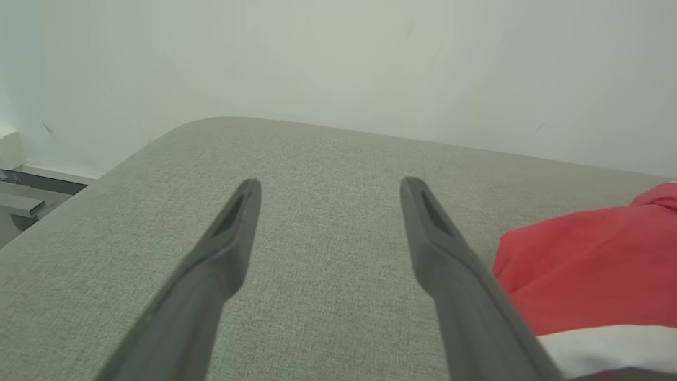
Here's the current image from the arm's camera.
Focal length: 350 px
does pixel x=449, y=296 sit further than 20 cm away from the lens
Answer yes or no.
No.
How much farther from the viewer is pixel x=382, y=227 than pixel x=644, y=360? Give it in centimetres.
13.4
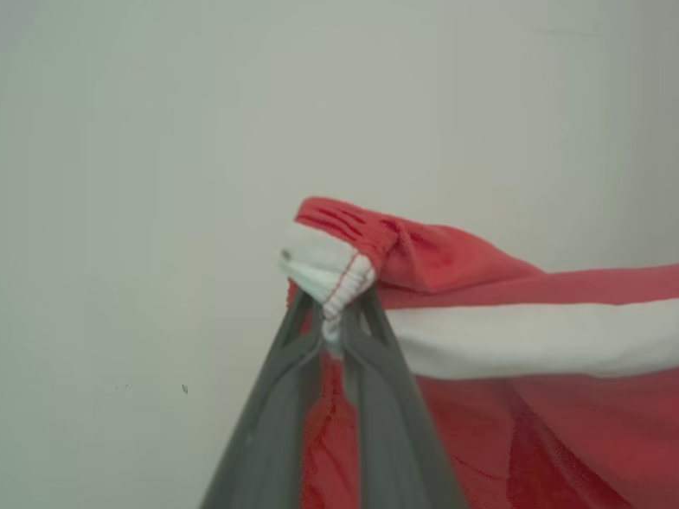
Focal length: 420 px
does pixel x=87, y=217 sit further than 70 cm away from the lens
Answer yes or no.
No.
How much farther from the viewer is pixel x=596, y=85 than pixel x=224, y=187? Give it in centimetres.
13.1
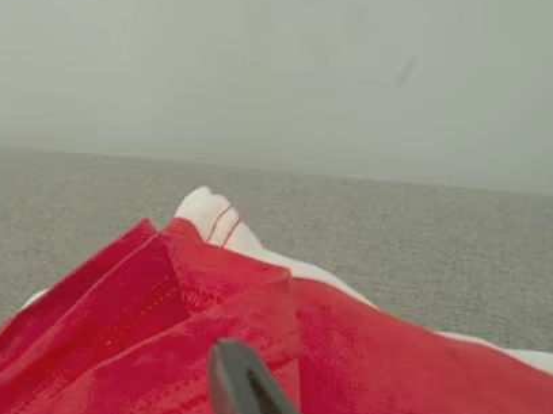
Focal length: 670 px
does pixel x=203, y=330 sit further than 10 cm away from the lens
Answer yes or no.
Yes.
